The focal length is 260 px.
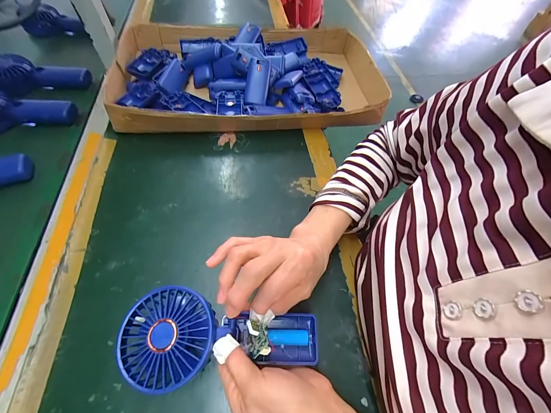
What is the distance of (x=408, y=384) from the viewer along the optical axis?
19.1 cm

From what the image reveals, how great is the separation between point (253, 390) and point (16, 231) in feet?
1.329

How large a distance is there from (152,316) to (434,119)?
1.150 ft

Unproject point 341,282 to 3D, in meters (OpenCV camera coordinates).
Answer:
(0.085, 0.099, 0.336)

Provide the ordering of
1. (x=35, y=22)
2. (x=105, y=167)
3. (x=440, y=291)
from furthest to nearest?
(x=35, y=22), (x=105, y=167), (x=440, y=291)

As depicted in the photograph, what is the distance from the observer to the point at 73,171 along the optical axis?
0.411m

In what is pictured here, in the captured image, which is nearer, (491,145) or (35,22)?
(491,145)

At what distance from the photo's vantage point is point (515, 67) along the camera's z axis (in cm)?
20.8

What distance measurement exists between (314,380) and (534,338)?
158mm

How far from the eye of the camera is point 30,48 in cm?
68.2

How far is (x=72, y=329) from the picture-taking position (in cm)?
29.0

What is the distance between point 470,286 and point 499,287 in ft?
0.055

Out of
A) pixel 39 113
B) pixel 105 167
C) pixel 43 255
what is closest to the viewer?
pixel 43 255

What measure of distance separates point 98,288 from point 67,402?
112 millimetres

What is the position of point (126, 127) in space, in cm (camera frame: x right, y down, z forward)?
(-26.0, -13.8, 44.9)

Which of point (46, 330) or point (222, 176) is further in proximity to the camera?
point (222, 176)

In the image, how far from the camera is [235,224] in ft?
1.267

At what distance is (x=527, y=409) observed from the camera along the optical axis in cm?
13.1

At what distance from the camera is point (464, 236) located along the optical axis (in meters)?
0.193

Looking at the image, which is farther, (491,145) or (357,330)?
(357,330)

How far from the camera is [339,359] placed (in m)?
0.290

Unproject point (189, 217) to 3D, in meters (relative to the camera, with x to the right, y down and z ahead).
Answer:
(-0.126, 0.017, 0.380)

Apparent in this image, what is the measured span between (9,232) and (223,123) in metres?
0.349
